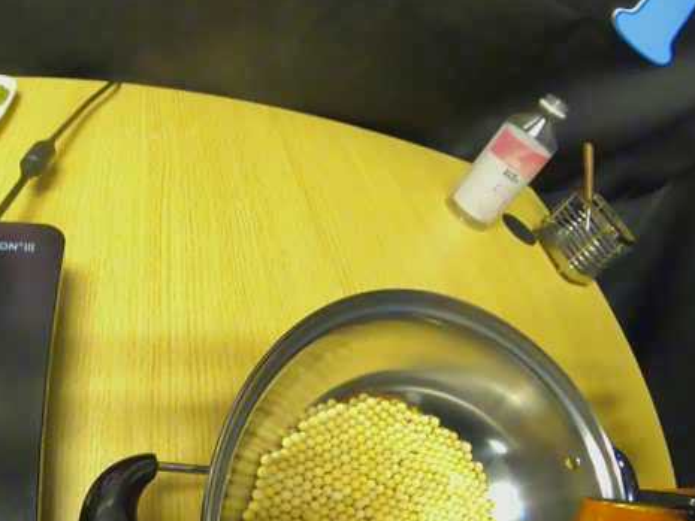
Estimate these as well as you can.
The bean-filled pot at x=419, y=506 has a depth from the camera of 240 mm.
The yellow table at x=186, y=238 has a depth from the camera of 318 mm.
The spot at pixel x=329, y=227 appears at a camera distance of 404 mm.
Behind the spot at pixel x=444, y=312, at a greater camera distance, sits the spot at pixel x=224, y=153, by 158 mm.
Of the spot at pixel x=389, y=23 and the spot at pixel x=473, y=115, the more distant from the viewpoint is the spot at pixel x=473, y=115.
